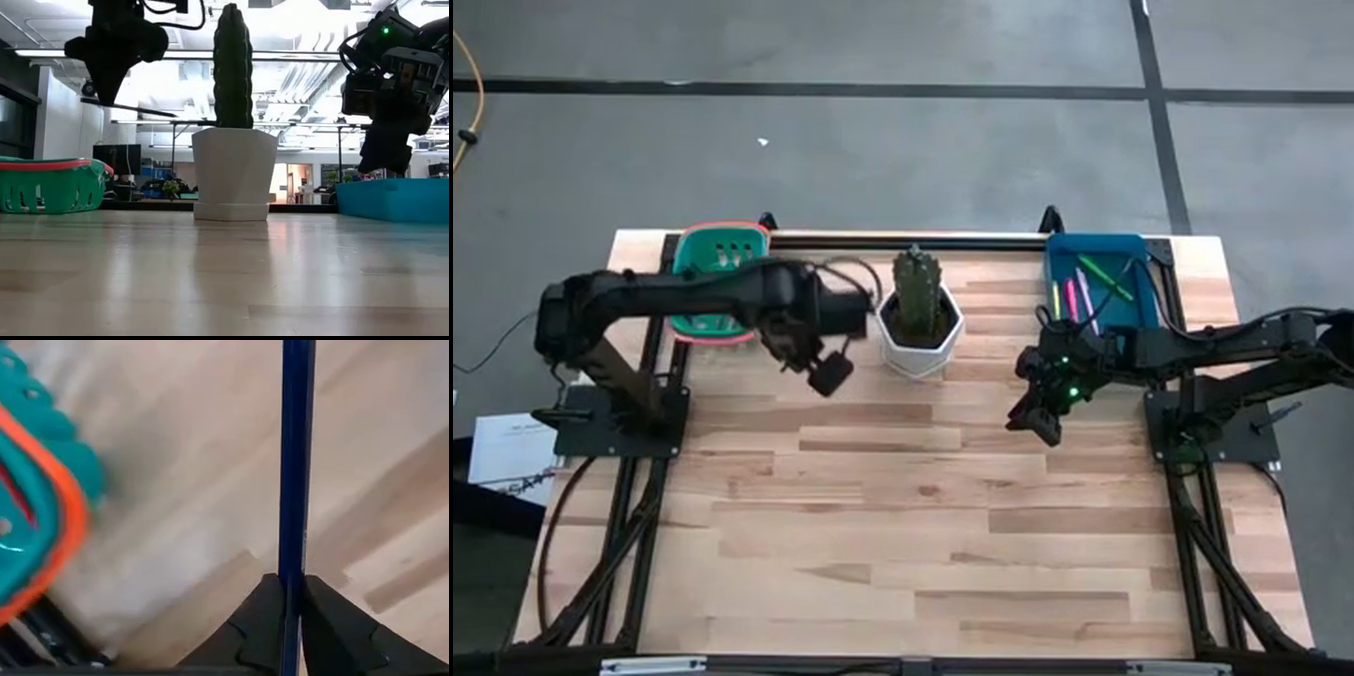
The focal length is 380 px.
* **measured fingertip distance to the dark blue pencil at x=293, y=468:** 3.8 cm
